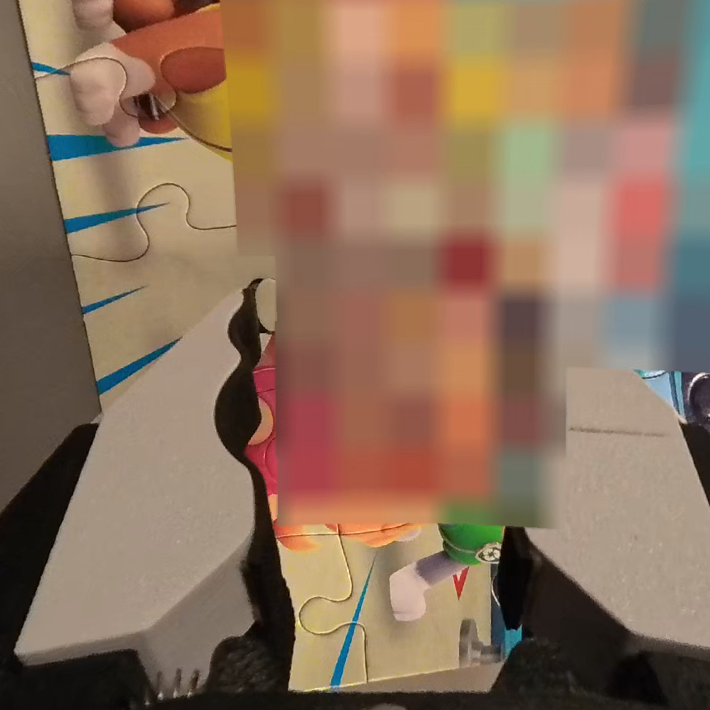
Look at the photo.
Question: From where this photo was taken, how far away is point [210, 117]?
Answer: 15.1 cm

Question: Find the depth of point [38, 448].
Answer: 16.5 cm

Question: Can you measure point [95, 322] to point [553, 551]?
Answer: 13.5 cm

